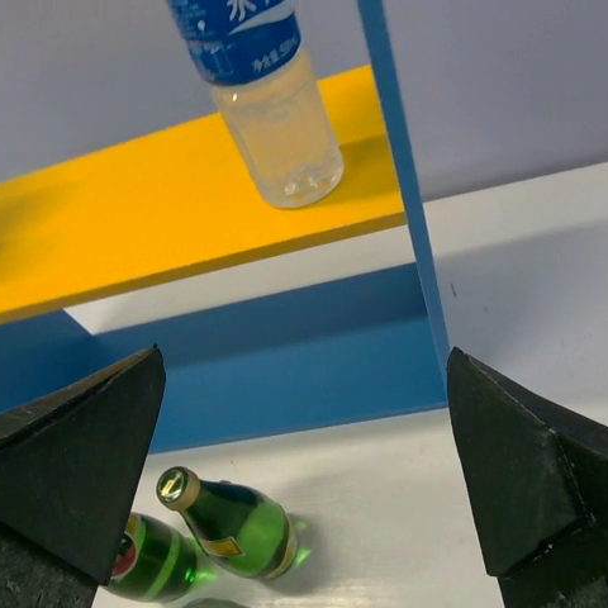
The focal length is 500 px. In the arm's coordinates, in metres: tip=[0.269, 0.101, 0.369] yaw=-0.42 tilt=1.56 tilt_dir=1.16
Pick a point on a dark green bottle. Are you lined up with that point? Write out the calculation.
Dark green bottle: pixel (243, 531)
Going straight down, the gripper lands at: (451, 580)
Gap right in the image ≈ -0.144 m
Gap up in the image ≈ 0.024 m
Image right, in the arm's axes = (cos(yaw), sin(yaw)) = (cos(-0.42), sin(-0.42)) = (0.913, -0.408)
Image up, in the arm's axes = (-sin(yaw), cos(yaw)) = (0.408, 0.913)
Move = gap right · image right + gap up · image up = -0.144 · (0.913, -0.408) + 0.024 · (0.408, 0.913) = (-0.122, 0.081) m
Goal = tip + move = (0.269, 0.101) + (-0.122, 0.081) = (0.147, 0.182) m
Length of the move = √((-0.122)² + 0.081²) = 0.146 m
Lined up (within 0.02 m)? 0.146 ≥ 0.02, so no
